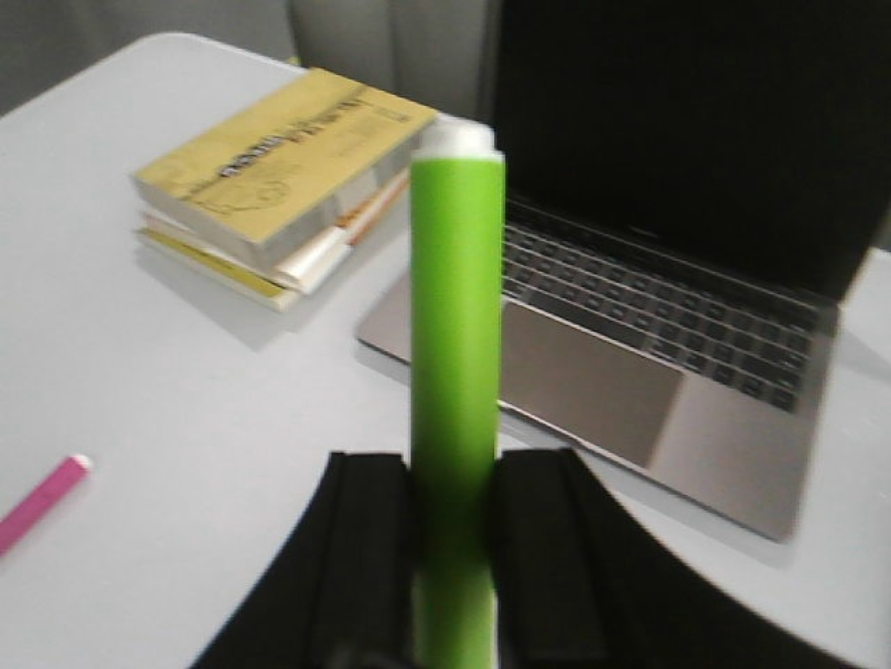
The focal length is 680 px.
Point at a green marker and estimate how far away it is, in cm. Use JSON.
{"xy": [455, 166], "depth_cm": 9.8}
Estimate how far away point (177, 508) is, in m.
0.415
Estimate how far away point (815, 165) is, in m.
0.468
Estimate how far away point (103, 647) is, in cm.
36.2
